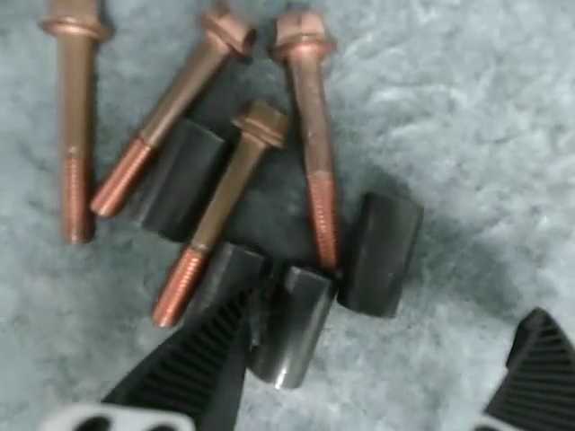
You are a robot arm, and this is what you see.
As the crow flies, the sleeve located at (293,327) to the point at (530,169) is 8.5 cm.
The sleeve located at (293,327) is at a depth of 11.5 cm.
The point at (471,378) has a depth from the camera of 12.4 cm.
The image puts the point at (433,226) at a depth of 12.5 cm.
A straight line from the point at (471,378) to the point at (461,408) would be 1.0 cm long.
Going straight from the point at (433,226) to the point at (269,206) covers 5.1 cm.
